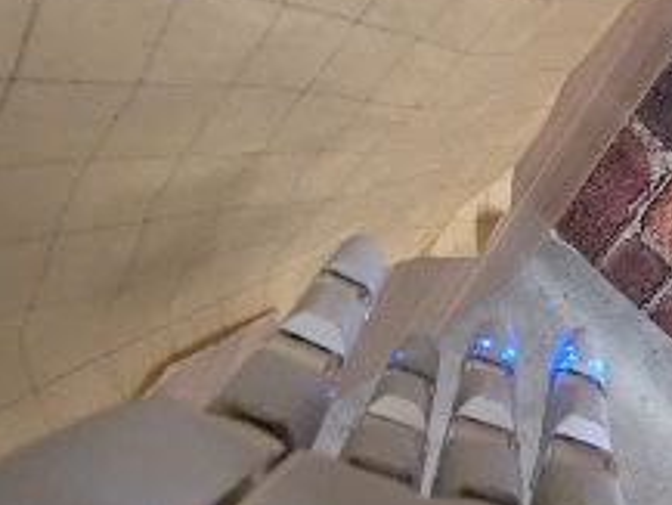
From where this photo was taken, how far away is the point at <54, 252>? Depth: 21.0 cm.
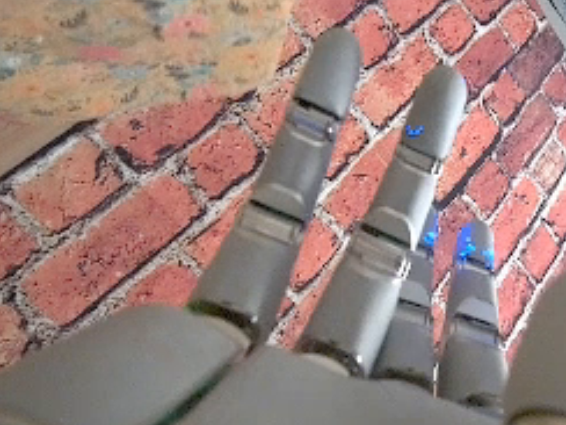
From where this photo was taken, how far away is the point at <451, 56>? Depth: 83.1 cm.
